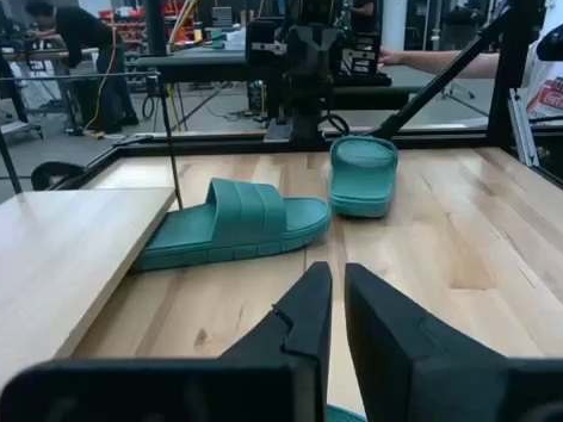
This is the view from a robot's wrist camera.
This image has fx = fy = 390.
- the teal-green rubber slide at [248, 224] side-to-side offset from the fingertips: 58 mm to the left.
- the teal-green rubber slide at [248, 224] offset from the gripper tips along pointing direction: 220 mm.
